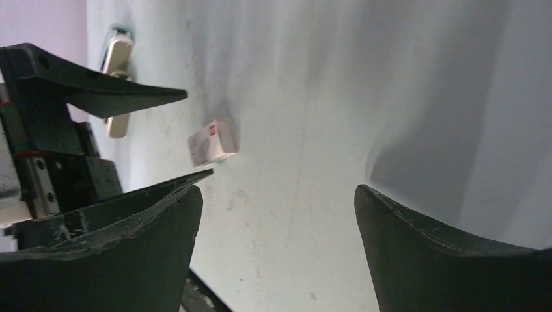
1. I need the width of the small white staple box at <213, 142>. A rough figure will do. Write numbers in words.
Three centimetres.
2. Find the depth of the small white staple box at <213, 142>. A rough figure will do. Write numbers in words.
Twenty-four centimetres.
